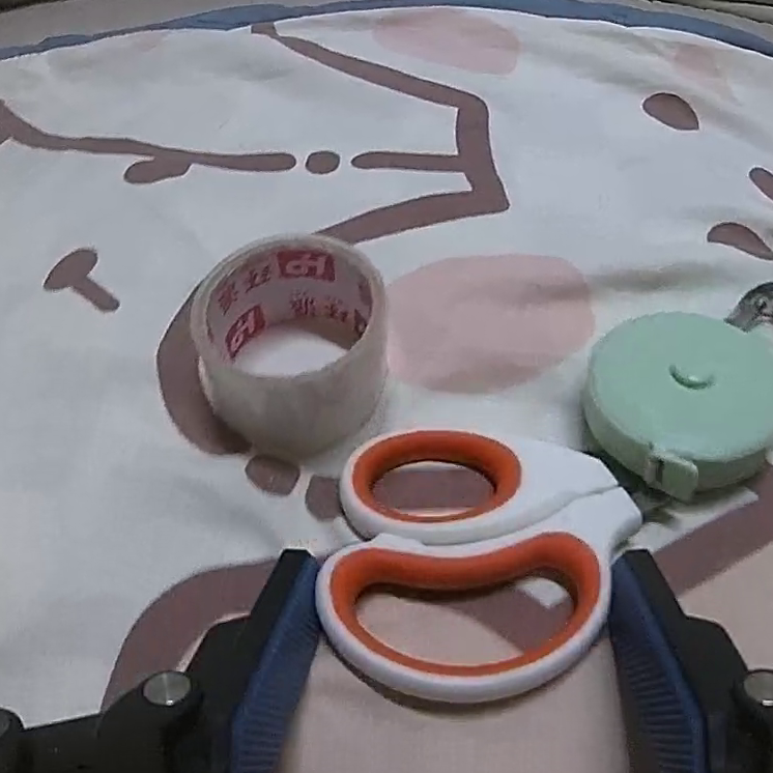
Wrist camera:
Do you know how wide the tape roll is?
I'd say 41 millimetres.
